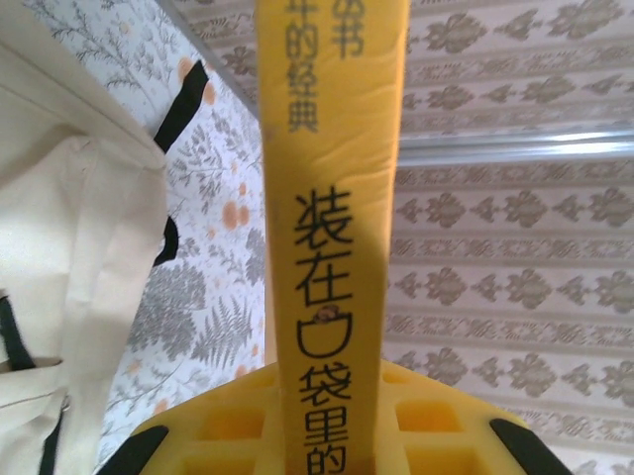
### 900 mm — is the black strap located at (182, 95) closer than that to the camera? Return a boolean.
true

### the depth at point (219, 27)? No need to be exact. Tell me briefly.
It's 463 mm away.

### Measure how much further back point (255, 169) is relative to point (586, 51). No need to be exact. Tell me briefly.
Around 135 mm, I think.

